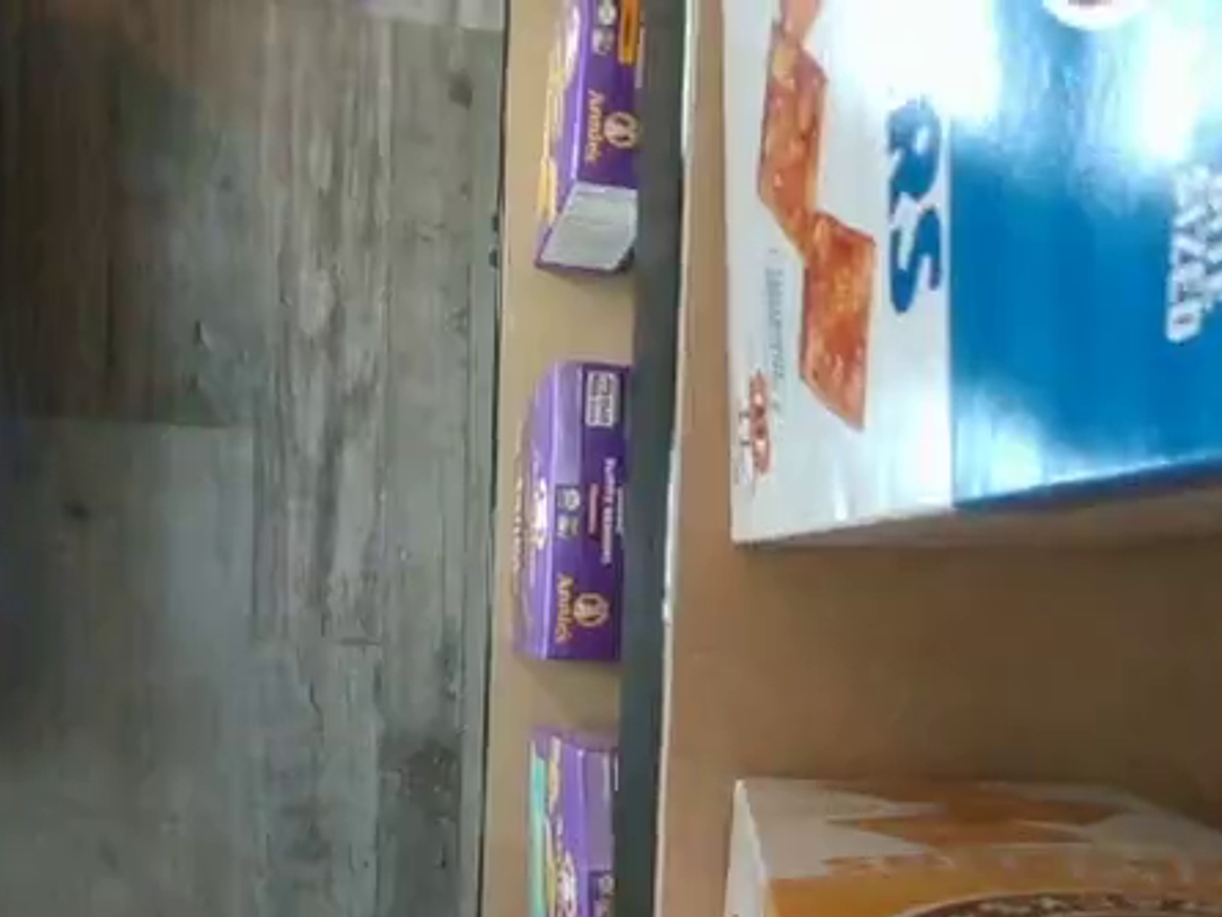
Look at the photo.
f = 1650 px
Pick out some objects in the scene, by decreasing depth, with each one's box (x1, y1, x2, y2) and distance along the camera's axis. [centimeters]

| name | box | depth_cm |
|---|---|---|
| purple box | [535, 0, 640, 272] | 76.6 |
| purple box | [514, 362, 629, 662] | 76.5 |

